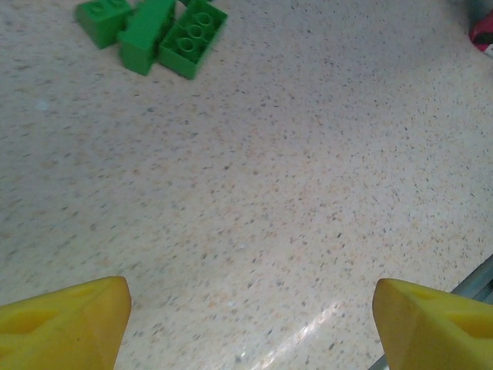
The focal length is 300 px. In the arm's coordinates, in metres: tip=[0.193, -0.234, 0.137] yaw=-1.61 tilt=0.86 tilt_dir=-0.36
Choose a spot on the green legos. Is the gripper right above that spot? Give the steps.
Green legos: pixel (150, 26)
Spot straight below the gripper: (189, 291)
Offset right in the image ≈ -0.046 m
Offset up in the image ≈ 0.183 m
Image right, in the arm's axes = (cos(yaw), sin(yaw)) = (cos(-1.61), sin(-1.61)) = (-0.039, -0.999)
Image up, in the arm's axes = (-sin(yaw), cos(yaw)) = (0.999, -0.039)
Move = offset right * image right + offset up * image up = -0.046 * (-0.039, -0.999) + 0.183 * (0.999, -0.039) = (0.185, 0.039) m
New position = tip + move = (0.193, -0.234) + (0.185, 0.039) = (0.378, -0.195) m
Distance to move = sqrt(0.185^2 + 0.039^2) = 0.189 m
Lined up (within 0.02 m)? 0.189 >= 0.02, so no
